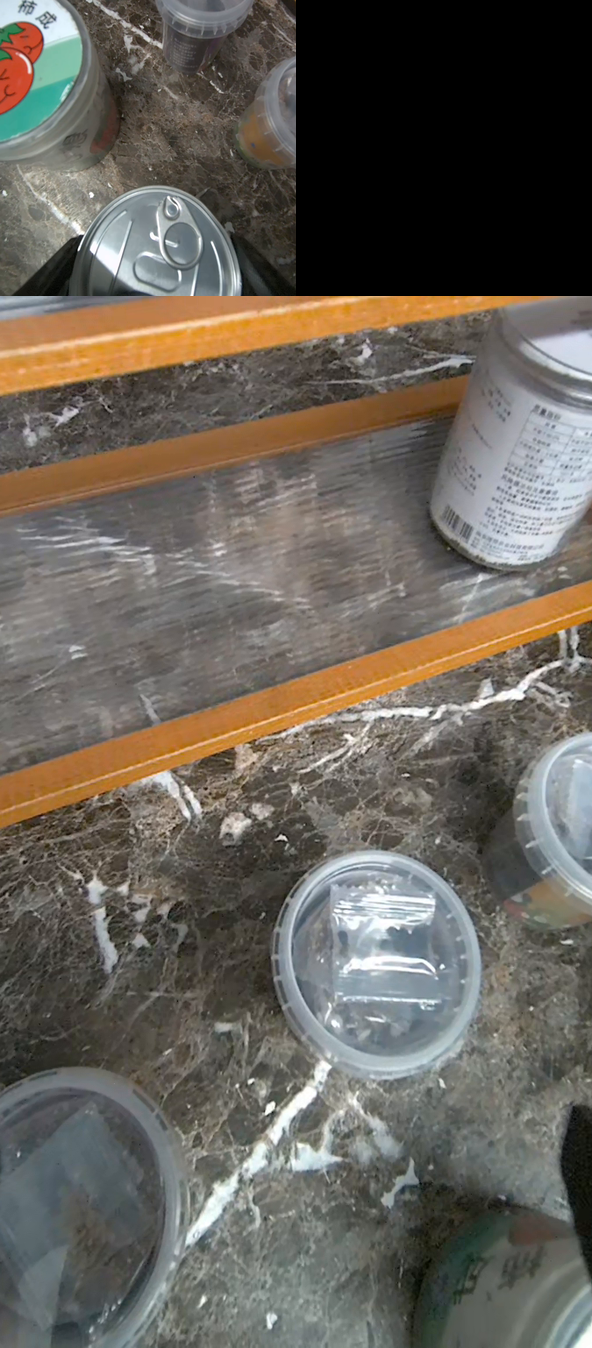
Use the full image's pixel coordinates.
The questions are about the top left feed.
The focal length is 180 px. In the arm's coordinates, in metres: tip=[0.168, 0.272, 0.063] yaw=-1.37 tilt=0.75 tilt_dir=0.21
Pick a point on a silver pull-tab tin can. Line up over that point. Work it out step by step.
Silver pull-tab tin can: pixel (155, 243)
Spot straight below the gripper: (155, 244)
Gap right in the picture ~ 0.000 m
Gap up in the picture ~ 0.004 m
Picture right, in the arm's axes = (cos(yaw), sin(yaw)) = (cos(-1.37), sin(-1.37)) = (0.199, -0.980)
Picture up, in the arm's axes = (-sin(yaw), cos(yaw)) = (0.980, 0.199)
Move = gap right * picture right + gap up * picture up = 0.000 * (0.199, -0.980) + 0.004 * (0.980, 0.199) = (0.004, 0.001) m
Goal = tip + move = (0.168, 0.272) + (0.004, 0.001) = (0.172, 0.273) m
Distance to move = sqrt(0.004**2 + 0.001**2) = 0.004 m
Lined up before moving (within 0.02 m)? 0.004 < 0.02, so yes
